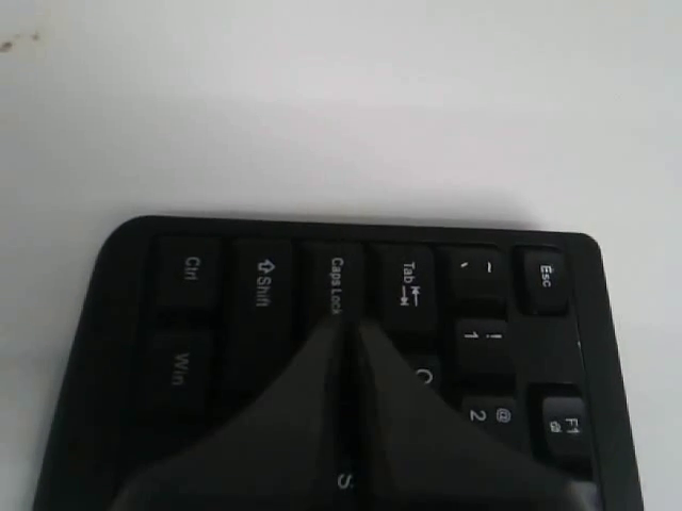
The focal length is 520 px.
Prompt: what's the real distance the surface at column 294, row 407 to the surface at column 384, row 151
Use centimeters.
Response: 11.1 centimeters.

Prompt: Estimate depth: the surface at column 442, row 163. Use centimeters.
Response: 17.3 centimeters.

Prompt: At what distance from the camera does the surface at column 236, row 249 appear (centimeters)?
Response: 13.6 centimeters.

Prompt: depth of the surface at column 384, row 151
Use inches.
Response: 6.7 inches.

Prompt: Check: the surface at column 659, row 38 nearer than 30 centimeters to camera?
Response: Yes.

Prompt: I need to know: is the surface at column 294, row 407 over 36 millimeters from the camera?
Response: Yes.

